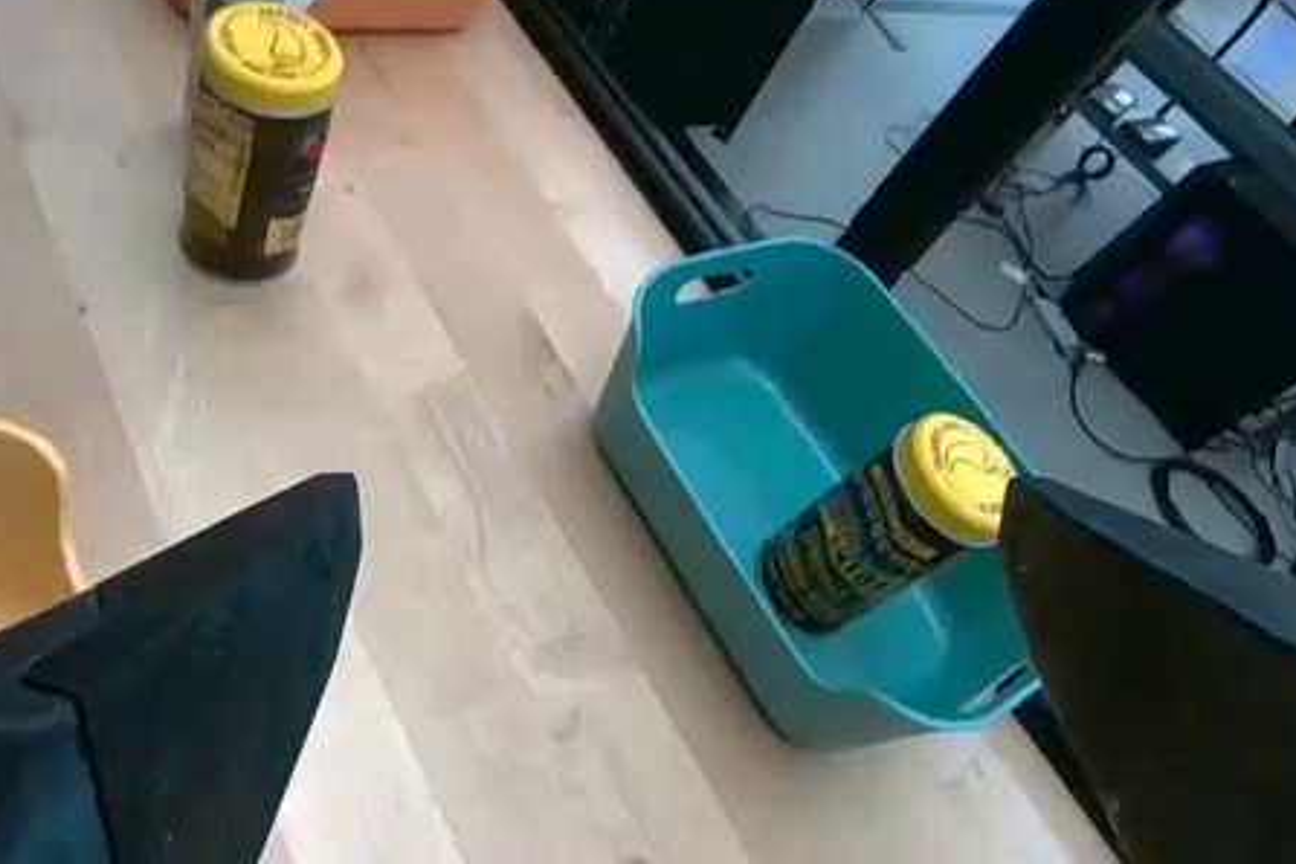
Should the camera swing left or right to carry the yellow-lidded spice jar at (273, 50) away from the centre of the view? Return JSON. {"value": "right"}
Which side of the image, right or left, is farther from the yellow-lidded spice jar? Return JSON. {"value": "right"}
